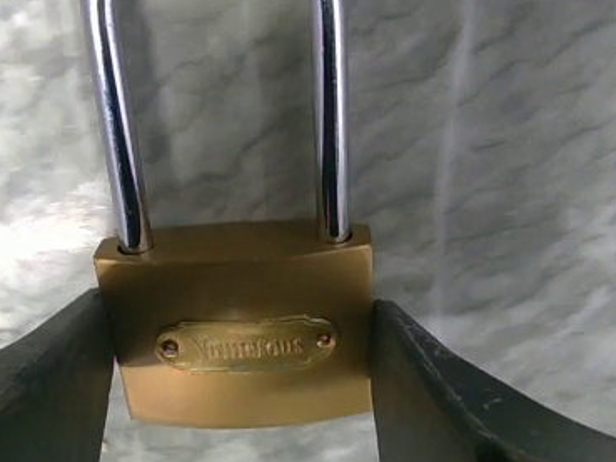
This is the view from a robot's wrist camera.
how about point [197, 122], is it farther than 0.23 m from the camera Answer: no
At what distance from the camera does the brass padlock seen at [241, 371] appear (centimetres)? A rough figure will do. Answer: around 14 cm
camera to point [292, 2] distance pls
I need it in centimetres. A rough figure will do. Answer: around 12 cm
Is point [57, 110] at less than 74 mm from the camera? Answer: no
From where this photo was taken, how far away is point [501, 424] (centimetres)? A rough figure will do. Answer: around 8 cm
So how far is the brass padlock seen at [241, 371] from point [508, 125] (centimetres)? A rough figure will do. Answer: around 8 cm
